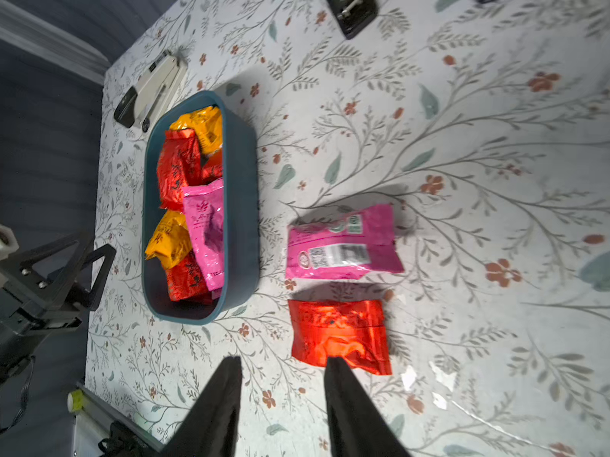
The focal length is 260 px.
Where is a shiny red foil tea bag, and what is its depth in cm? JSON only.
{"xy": [338, 329], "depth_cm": 22.1}
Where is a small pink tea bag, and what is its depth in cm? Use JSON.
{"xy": [348, 248], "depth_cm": 19.5}
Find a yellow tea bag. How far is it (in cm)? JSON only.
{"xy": [170, 245], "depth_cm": 31.7}
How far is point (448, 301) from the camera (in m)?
0.201
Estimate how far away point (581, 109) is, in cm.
16.8
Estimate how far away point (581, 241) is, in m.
0.163
